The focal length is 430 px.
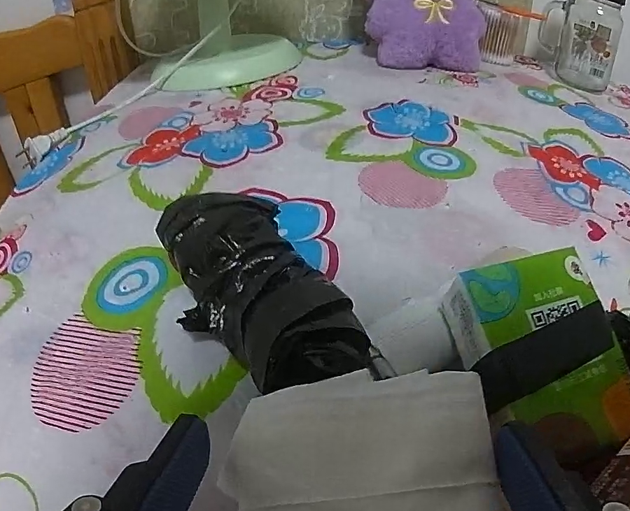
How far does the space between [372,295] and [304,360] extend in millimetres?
66

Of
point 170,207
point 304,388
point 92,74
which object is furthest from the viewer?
point 92,74

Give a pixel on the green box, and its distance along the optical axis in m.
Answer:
[540, 321], 0.126 m

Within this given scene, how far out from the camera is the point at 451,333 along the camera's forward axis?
143 mm

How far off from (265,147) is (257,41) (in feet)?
0.831

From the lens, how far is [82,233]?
235mm

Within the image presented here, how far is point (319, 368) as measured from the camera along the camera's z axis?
12.9cm

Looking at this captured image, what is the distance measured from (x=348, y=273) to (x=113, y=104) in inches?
14.07

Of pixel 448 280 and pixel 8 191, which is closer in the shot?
pixel 448 280

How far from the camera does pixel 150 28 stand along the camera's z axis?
1.735ft

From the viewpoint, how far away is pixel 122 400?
0.151 metres

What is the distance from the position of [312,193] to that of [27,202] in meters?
0.216

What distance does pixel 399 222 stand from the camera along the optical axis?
8.91 inches

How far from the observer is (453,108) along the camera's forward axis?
13.87 inches

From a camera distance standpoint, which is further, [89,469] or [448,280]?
[448,280]

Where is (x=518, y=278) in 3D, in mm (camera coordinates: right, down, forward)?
(69, 7, 134)

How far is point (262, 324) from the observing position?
140mm

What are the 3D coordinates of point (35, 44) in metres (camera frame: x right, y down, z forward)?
(-0.409, -0.319, 0.475)
